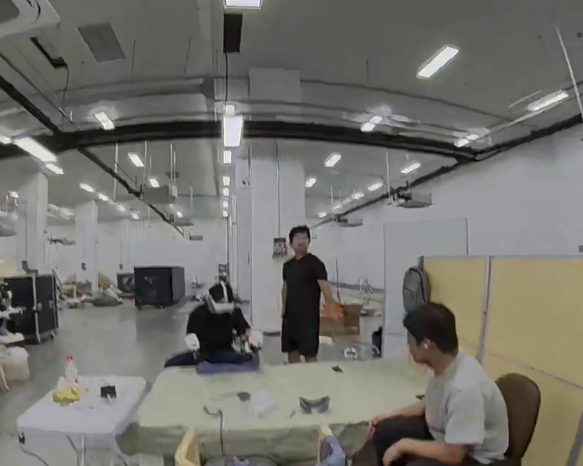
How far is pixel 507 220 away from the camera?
21.819 feet

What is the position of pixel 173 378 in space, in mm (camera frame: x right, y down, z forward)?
(-838, 1020, 2288)

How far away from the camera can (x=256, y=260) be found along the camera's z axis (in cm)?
642.0

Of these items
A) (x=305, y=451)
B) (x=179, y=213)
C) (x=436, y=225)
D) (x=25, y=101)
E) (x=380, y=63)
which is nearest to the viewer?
(x=305, y=451)

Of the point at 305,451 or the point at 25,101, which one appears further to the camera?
the point at 25,101

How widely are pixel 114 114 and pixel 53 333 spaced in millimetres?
4227

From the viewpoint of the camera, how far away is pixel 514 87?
21.805ft

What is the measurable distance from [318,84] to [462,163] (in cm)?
352.2

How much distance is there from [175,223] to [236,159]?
1871 mm

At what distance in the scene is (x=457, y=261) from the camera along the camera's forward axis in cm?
265.3

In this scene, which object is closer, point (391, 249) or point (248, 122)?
point (391, 249)

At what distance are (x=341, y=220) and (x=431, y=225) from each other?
4841 mm

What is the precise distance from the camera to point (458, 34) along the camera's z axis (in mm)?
5337

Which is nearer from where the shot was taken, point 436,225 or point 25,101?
point 436,225

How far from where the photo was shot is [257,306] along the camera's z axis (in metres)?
6.349

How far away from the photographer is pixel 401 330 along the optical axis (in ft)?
10.917

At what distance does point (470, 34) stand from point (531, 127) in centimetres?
210.8

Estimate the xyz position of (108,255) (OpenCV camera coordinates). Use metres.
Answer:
(-3.979, 0.377, 7.159)

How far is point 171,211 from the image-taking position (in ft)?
24.889

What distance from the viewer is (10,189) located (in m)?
5.904

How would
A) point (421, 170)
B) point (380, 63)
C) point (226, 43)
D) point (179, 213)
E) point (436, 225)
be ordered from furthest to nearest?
point (421, 170), point (179, 213), point (380, 63), point (226, 43), point (436, 225)

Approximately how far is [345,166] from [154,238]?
4.656m

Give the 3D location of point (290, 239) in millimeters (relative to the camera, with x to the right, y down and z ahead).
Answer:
(-8, 61, 3450)
